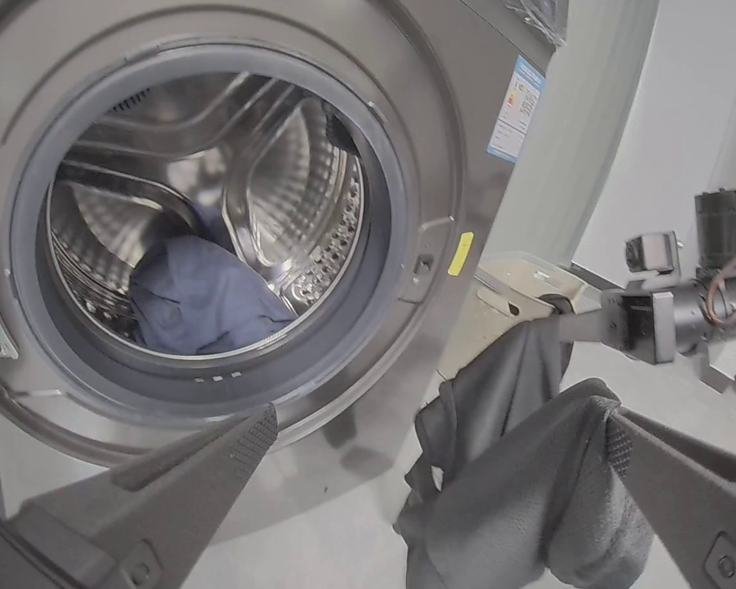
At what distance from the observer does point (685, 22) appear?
3.644ft

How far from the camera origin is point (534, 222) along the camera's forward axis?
156.8cm

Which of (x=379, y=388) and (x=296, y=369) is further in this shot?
(x=379, y=388)

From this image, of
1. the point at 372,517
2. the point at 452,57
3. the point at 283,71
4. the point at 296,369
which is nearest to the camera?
the point at 283,71

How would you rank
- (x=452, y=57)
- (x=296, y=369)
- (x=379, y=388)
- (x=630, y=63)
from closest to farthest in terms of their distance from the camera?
(x=452, y=57) < (x=296, y=369) < (x=379, y=388) < (x=630, y=63)

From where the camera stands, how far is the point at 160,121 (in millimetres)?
375

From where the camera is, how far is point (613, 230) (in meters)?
1.871

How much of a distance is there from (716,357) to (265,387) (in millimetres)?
1875

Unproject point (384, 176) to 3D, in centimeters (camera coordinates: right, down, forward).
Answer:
(1.2, -10.2, 27.8)

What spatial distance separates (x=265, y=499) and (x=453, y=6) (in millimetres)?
591

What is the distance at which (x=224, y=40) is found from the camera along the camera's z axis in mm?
154

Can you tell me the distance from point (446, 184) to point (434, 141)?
0.051 metres

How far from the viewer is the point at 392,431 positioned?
0.522 m

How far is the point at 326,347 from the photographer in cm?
36.4

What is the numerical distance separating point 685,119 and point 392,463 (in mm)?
2523

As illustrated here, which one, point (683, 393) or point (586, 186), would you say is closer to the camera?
point (683, 393)

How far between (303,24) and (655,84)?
2.585 meters

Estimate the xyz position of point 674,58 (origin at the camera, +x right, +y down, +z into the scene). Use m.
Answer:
(2.002, -1.518, 1.257)

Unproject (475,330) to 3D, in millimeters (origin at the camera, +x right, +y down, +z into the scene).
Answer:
(263, 93, 804)

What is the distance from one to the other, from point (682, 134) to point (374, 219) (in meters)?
2.416

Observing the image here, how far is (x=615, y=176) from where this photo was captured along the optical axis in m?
1.778

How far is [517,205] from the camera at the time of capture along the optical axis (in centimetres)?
138.4

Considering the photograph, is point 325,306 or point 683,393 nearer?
point 325,306
